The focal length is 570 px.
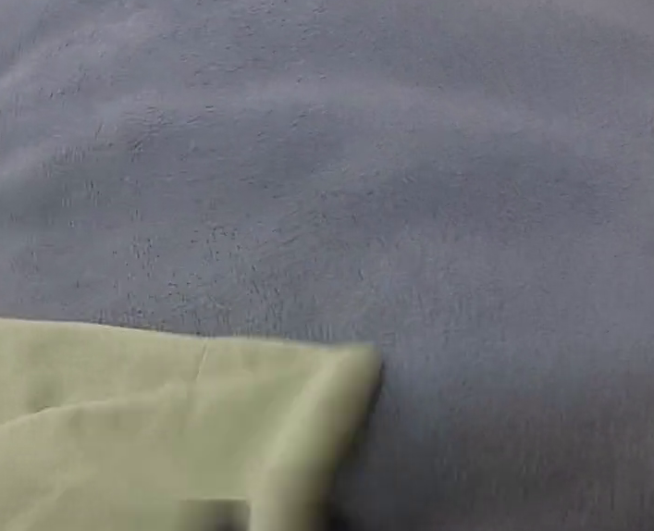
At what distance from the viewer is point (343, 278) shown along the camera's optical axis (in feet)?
0.44

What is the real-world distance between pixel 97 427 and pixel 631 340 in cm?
12.5

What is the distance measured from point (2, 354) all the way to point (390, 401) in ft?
0.40

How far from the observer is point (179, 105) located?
0.614 feet

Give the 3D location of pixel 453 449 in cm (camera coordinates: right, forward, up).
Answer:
(2.6, 10.6, -3.5)

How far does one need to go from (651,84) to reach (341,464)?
0.13 meters

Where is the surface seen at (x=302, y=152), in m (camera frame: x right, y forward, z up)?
(-0.007, 0.159, 0.032)

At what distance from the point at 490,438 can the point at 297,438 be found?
0.128 feet

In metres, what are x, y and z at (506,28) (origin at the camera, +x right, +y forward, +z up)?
(0.056, 0.159, 0.075)

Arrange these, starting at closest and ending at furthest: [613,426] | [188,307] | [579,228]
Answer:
[613,426] < [579,228] < [188,307]

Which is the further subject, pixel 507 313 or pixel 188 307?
pixel 188 307

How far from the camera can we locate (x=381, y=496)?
105 mm

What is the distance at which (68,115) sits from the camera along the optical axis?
0.21m

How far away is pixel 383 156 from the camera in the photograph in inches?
5.84

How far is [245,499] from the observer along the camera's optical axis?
0.11 metres

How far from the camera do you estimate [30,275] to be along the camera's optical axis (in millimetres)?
171

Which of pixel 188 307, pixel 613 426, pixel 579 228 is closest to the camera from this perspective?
pixel 613 426

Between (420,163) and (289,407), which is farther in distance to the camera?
(420,163)

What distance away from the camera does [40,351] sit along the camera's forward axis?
14.9 centimetres

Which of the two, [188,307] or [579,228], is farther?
[188,307]

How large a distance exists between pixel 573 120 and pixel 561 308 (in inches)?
2.12

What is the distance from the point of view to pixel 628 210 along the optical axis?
0.12 m

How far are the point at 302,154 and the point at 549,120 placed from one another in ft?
0.22
